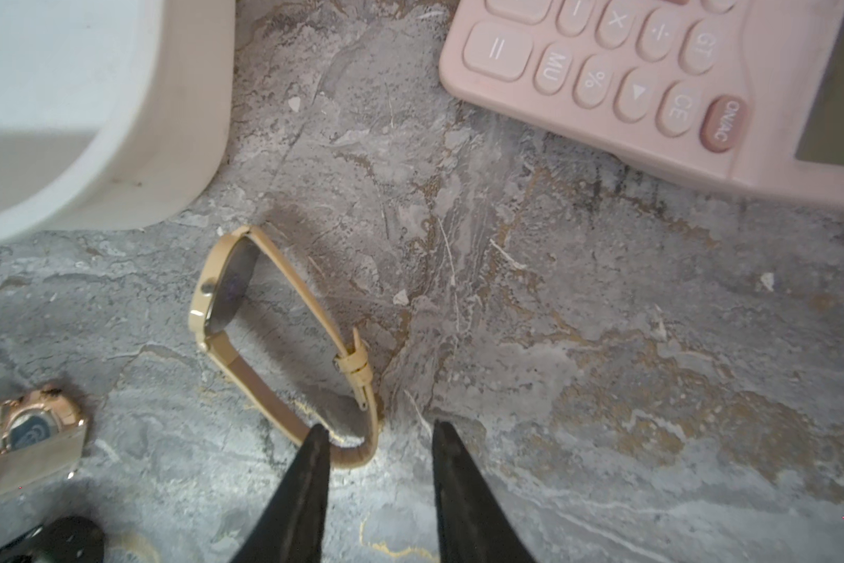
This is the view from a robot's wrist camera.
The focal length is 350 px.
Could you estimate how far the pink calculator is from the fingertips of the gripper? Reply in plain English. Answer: The separation between the fingertips and the pink calculator measures 6.2 in.
